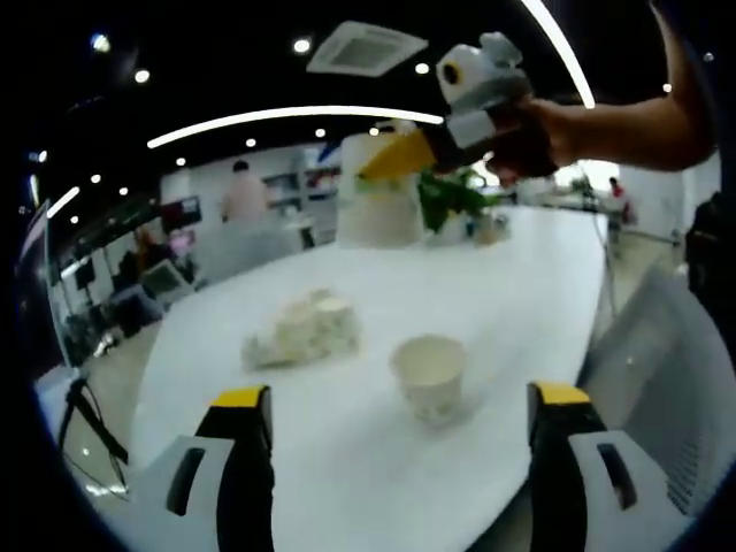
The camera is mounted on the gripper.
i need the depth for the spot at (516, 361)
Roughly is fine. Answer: around 29 cm
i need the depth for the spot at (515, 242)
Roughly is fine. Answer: around 84 cm
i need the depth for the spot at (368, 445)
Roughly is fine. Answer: around 21 cm
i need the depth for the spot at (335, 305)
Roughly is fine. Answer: around 35 cm
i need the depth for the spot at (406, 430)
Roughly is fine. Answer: around 23 cm
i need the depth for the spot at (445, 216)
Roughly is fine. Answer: around 84 cm
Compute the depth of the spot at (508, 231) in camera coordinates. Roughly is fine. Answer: around 88 cm
